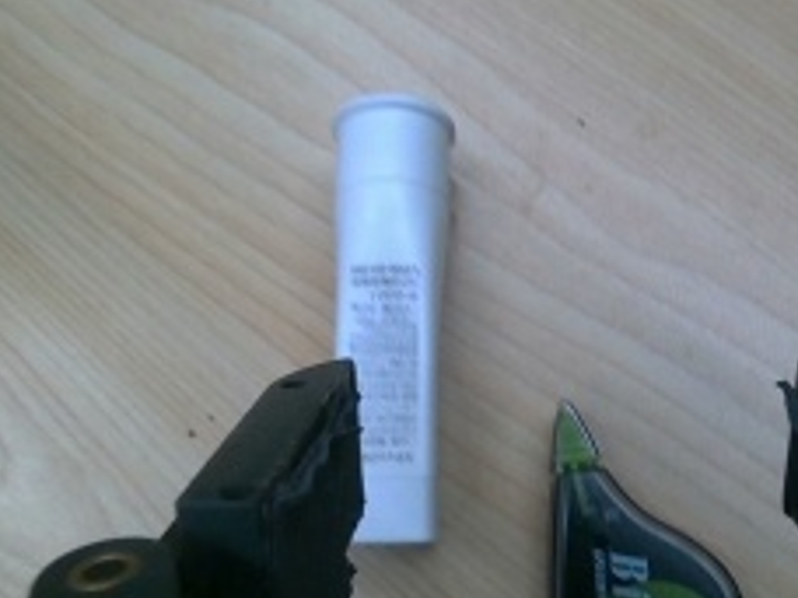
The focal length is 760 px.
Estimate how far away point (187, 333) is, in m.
0.165
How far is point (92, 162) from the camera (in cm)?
17.5
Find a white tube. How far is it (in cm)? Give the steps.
Pixel: (390, 312)
Opposite edges: (395, 96), (395, 543)
Size in the image = 543 − 96 = 447 px
Actual size ≈ 8.7 cm
Depth = focal length × actual size / size in the image = 760 × 8.7 / 447 = 14.8 cm
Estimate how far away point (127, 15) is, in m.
0.186
